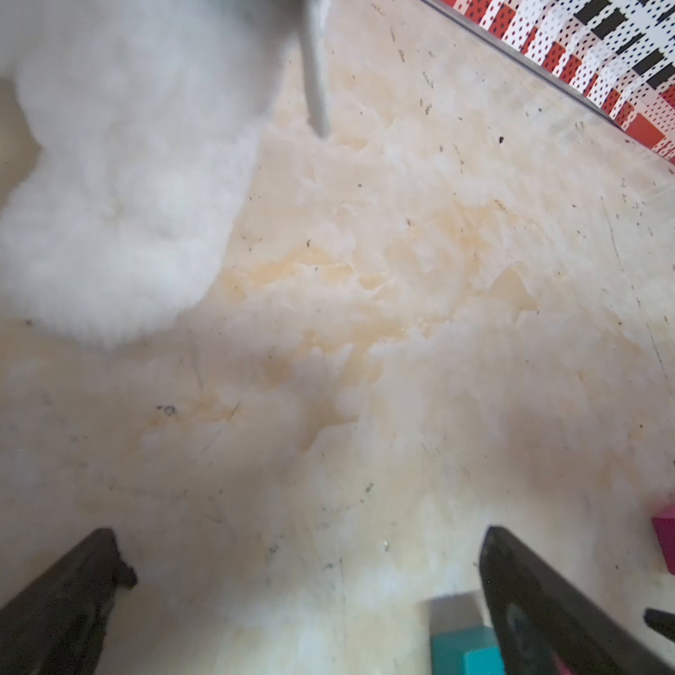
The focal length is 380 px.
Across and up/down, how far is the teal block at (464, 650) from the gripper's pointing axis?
right by 56mm / down by 57mm

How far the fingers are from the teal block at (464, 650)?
around 81mm

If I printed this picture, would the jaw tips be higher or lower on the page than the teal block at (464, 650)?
higher

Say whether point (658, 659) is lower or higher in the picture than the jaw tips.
lower

